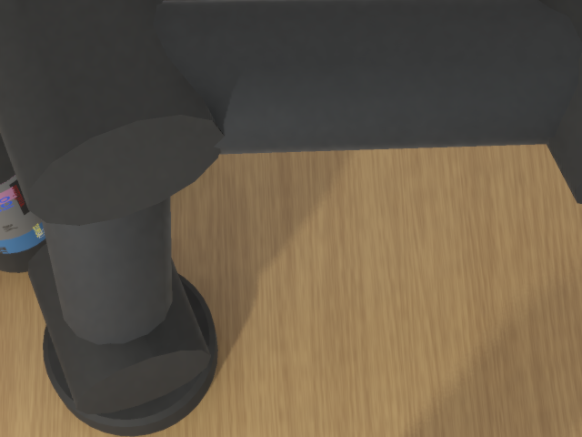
Tell me the distance from the camera to the point at (466, 98). Report lengths in inches.
approximately 24.6 inches
How much deeper does the point at (105, 406) sit in the image than the point at (79, 192) (inches)?
approximately 11.6 inches
How far does the point at (105, 406) sit from the point at (177, 54) (inches)?
approximately 14.4 inches
Find the distance between the point at (513, 17) and the camera. Report lengths in inches.
approximately 24.8 inches
Quick one: depth of the point at (415, 154) (inches)?
approximately 41.5 inches
Work out how far the point at (135, 119) is from the camera's viewpoint. Report lengths in inches.
approximately 22.7 inches
distance camera the point at (177, 54)
Report lengths in inches.
approximately 23.8 inches
